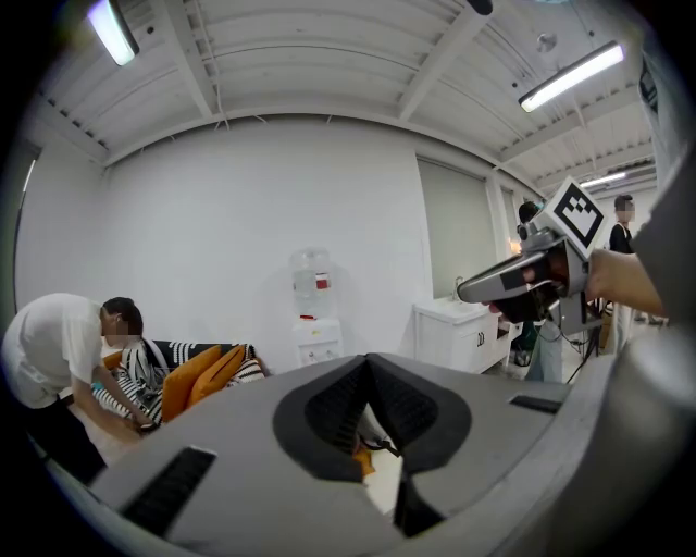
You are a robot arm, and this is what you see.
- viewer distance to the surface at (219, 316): 1.05 m.
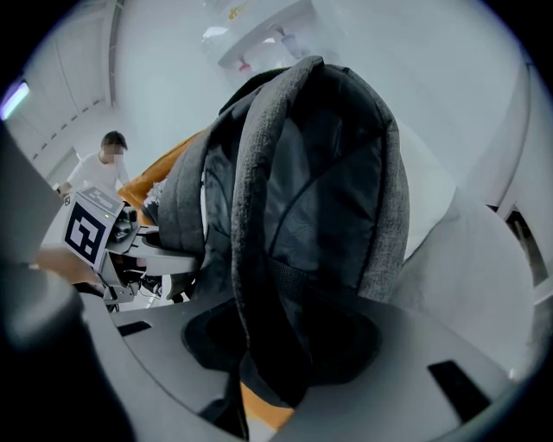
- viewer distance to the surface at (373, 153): 0.08 m.
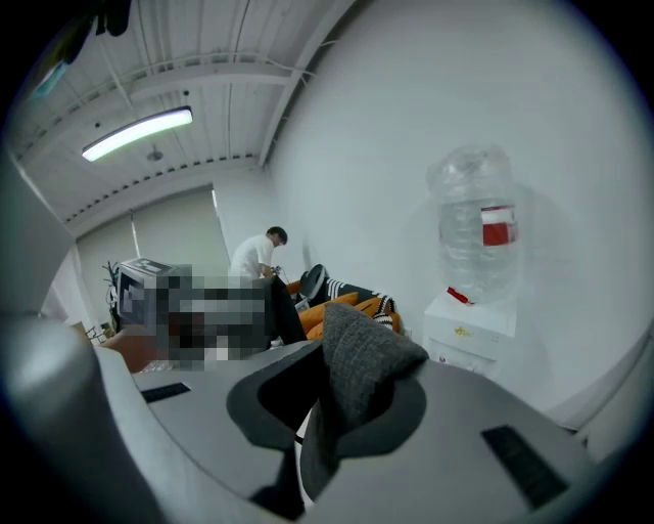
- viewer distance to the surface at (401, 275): 0.90 m.
